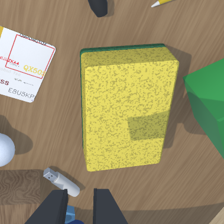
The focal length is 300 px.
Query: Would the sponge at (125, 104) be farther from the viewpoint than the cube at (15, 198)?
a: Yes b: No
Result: b
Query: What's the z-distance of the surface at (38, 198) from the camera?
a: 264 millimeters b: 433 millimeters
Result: a
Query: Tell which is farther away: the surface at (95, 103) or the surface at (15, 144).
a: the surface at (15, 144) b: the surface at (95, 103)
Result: a
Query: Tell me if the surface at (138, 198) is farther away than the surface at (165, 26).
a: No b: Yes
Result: b
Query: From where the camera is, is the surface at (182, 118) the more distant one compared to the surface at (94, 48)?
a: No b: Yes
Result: b
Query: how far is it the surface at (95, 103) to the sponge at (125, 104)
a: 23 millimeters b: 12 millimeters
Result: a
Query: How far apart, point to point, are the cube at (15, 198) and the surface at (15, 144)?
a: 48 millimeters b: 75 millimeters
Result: a
